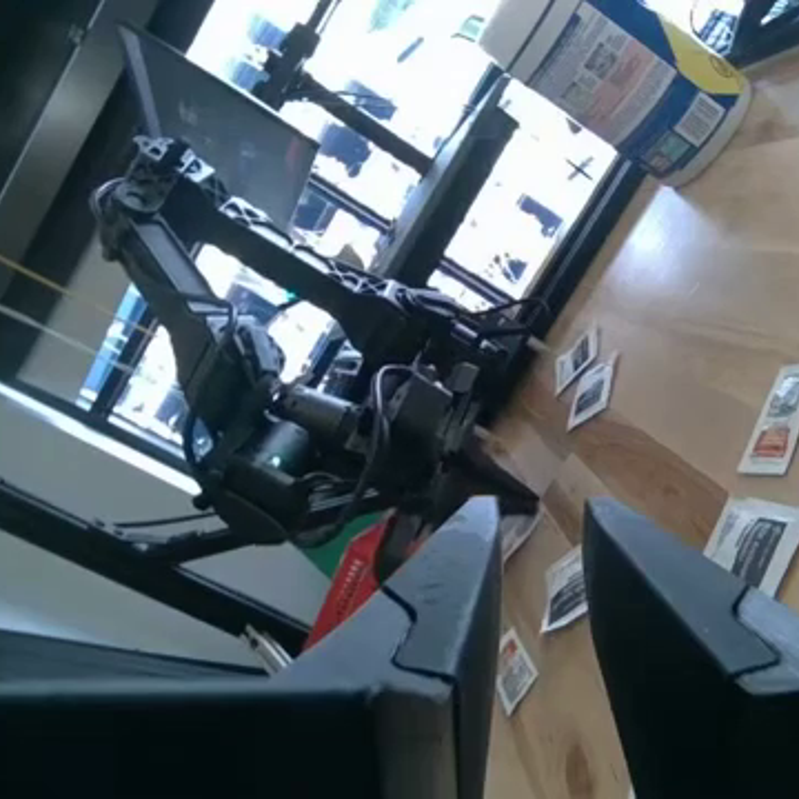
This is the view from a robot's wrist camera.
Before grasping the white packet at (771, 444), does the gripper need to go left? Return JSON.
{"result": false}
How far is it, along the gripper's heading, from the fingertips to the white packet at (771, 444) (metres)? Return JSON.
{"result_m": 0.219}
